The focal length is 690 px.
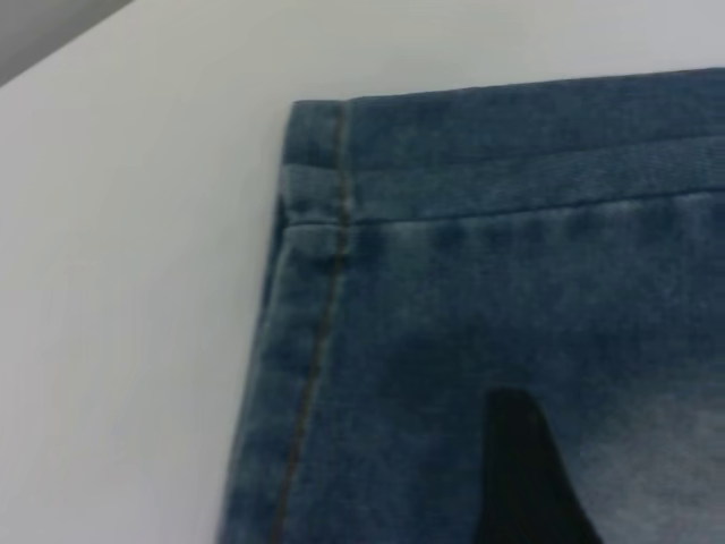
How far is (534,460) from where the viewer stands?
0.328 ft

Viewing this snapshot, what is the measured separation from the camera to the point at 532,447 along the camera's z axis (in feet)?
0.341

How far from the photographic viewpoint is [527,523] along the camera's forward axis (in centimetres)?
8.5

